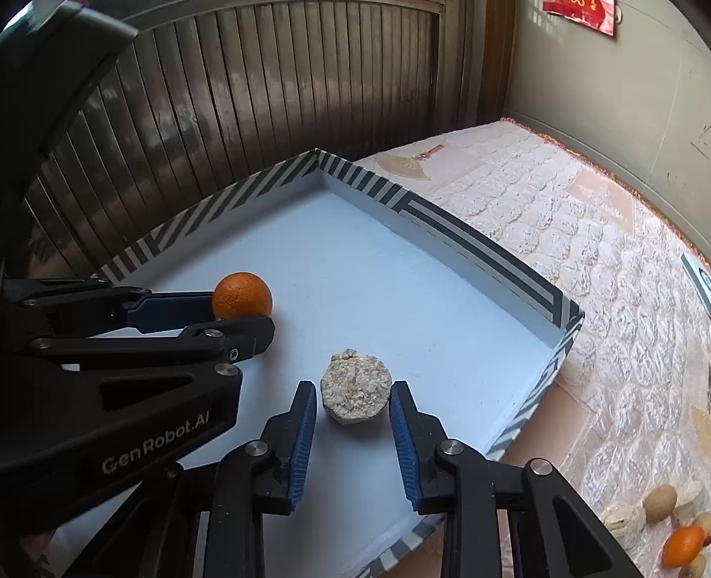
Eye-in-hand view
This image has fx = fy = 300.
| the spot at pixel (380, 460) z-depth (cm) | 11 |
| distance from camera to the quilted bed at (588, 243) (cm) | 21 |
| viewer distance to the spot at pixel (489, 351) (cm) | 14 |
| camera depth of the spot at pixel (581, 259) (cm) | 20 |
| the spot at pixel (340, 319) z distance from camera (cm) | 16 |
| the spot at pixel (191, 493) to the quilted bed at (588, 243) dist (cm) | 31 |
| camera depth of the spot at pixel (191, 493) (cm) | 5 |
| the spot at pixel (280, 268) or the spot at pixel (164, 344) in front | spot at pixel (164, 344) |
